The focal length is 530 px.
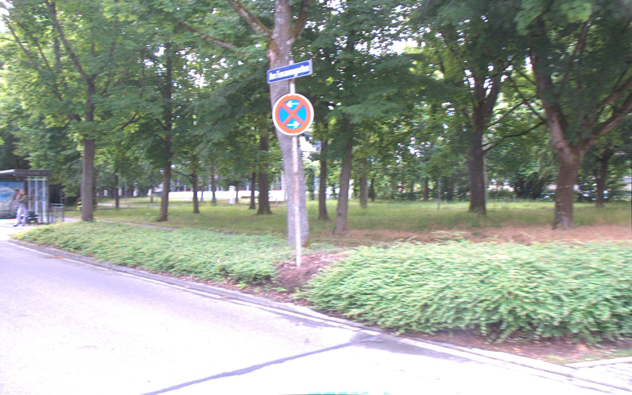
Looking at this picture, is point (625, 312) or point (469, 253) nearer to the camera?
point (625, 312)

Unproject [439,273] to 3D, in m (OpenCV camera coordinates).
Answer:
(1.39, 0.89, 6.24)

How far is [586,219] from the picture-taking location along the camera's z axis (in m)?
16.2

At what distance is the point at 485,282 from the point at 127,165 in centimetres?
2518

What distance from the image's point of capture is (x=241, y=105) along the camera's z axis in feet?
54.4

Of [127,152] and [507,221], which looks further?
[127,152]

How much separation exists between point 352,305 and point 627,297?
299cm

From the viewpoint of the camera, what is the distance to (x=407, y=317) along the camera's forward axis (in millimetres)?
6004

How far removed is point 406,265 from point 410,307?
0.65 meters

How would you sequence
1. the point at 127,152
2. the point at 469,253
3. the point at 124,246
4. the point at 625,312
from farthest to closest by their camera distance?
1. the point at 127,152
2. the point at 124,246
3. the point at 469,253
4. the point at 625,312

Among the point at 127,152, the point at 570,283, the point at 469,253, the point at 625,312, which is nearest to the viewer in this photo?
the point at 625,312

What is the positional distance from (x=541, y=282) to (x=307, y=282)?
324cm

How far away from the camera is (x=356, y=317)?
6.61 meters

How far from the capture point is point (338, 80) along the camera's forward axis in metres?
14.1

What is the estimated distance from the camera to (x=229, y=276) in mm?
9029

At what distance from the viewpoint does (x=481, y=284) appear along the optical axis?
5787 millimetres

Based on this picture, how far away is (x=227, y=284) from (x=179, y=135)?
50.0 feet

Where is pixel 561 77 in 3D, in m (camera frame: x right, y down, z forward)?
(5.60, -2.60, 12.39)

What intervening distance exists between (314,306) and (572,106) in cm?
895

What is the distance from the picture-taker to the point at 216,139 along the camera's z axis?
1572cm

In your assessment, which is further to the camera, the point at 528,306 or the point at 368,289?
the point at 368,289

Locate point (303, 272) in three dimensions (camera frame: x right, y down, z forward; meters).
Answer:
(-0.25, 1.07, 7.67)

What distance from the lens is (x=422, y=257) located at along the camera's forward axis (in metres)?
6.58
